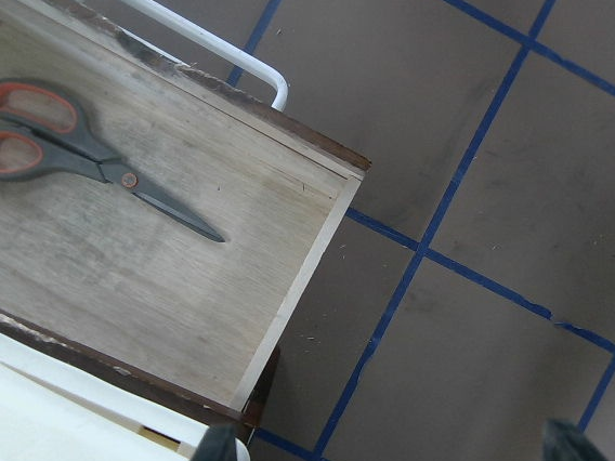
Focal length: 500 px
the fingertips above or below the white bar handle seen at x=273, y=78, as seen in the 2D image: Below.
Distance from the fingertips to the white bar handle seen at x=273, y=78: 11.0 in.
